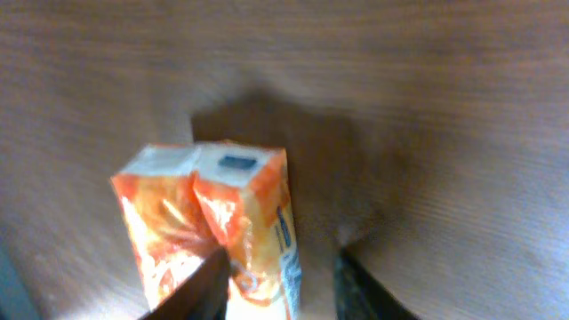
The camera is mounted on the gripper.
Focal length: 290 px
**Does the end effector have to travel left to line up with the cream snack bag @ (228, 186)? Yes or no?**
yes

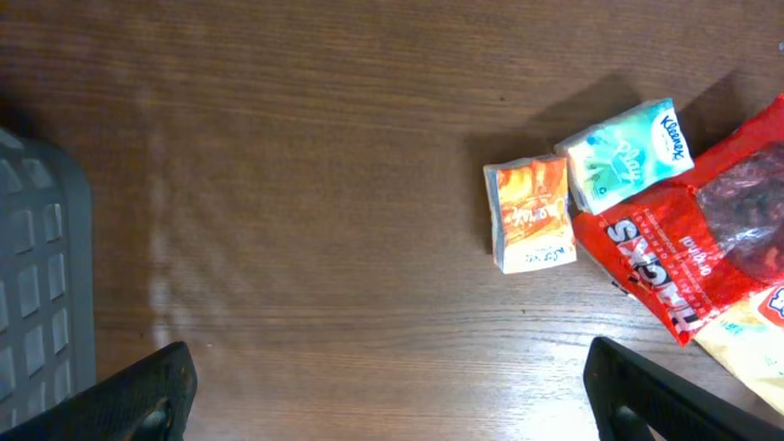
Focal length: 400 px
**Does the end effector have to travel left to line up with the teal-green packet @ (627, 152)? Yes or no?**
no

